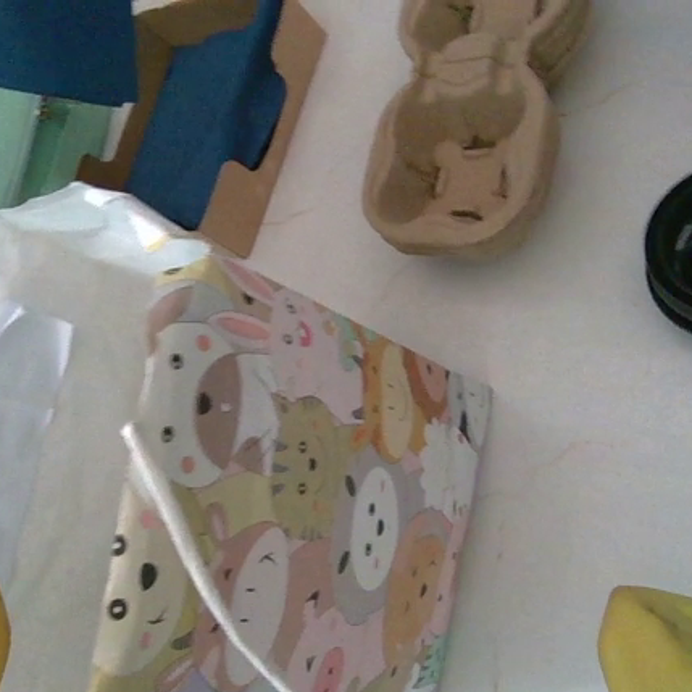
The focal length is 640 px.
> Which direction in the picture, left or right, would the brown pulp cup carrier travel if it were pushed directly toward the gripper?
left
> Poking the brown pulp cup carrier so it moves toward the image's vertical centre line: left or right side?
right
